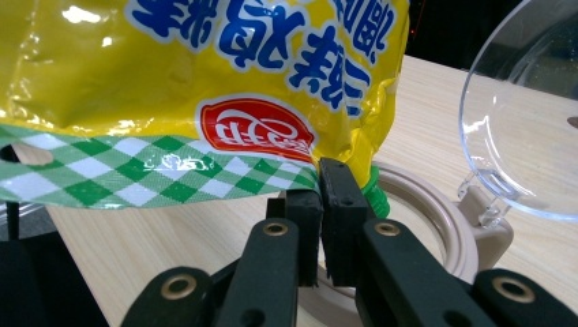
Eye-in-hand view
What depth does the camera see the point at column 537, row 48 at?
117mm from the camera.

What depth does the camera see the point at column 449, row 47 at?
1693mm from the camera.

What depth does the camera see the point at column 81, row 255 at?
208mm from the camera.

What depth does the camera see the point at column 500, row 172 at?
124mm from the camera.

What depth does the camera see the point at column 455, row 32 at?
1650mm from the camera.

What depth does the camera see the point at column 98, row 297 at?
186mm from the camera.

